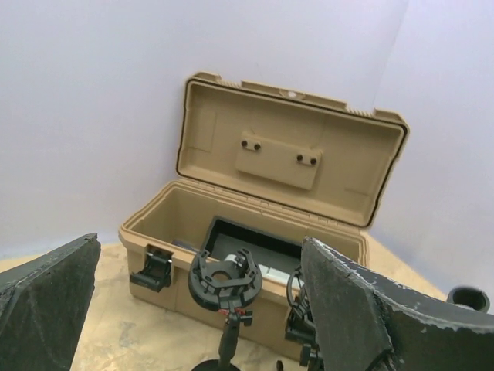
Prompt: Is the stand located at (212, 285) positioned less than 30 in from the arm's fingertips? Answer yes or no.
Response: Yes.

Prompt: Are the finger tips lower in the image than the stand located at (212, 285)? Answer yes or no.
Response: No.

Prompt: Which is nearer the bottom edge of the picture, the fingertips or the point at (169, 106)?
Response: The fingertips.

